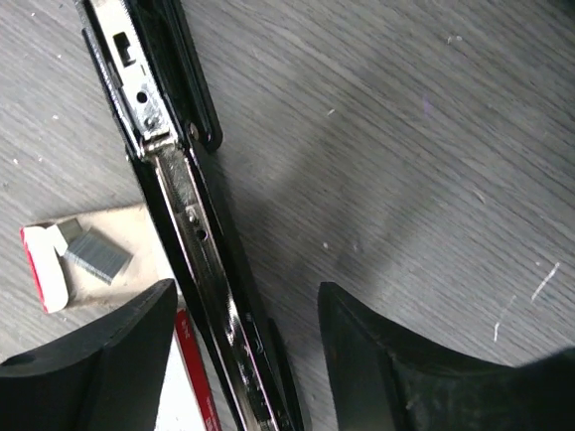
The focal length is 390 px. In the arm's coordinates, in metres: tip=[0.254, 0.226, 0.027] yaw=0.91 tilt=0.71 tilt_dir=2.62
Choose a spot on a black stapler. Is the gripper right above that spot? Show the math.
Black stapler: at (139, 40)
Spot straight below the gripper: (246, 289)
Offset right in the picture: about -0.031 m
Offset up in the picture: about 0.085 m
Picture right, in the arm's axes = (cos(yaw), sin(yaw)) = (cos(0.91), sin(0.91)) = (0.614, 0.790)
Picture up, in the arm's axes = (-sin(yaw), cos(yaw)) = (-0.790, 0.614)
Move = offset right * picture right + offset up * picture up = -0.031 * (0.614, 0.790) + 0.085 * (-0.790, 0.614) = (-0.086, 0.028) m
New position = tip + move = (0.254, 0.226) + (-0.086, 0.028) = (0.168, 0.254) m
Length of the move = sqrt((-0.086)^2 + 0.028^2) = 0.090 m
Lined up (within 0.02 m)? 0.090 >= 0.02, so no
